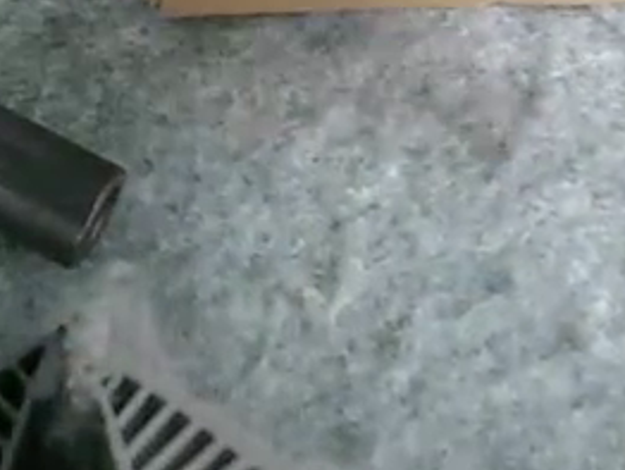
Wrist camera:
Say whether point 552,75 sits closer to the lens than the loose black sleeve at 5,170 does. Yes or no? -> No
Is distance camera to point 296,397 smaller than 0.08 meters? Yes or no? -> No
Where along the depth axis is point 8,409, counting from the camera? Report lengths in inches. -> Roughly 4.5 inches
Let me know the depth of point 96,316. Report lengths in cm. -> Roughly 16.5 centimeters
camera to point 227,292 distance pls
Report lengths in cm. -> Roughly 16.9 centimeters
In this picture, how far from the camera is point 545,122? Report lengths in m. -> Roughly 0.185 meters
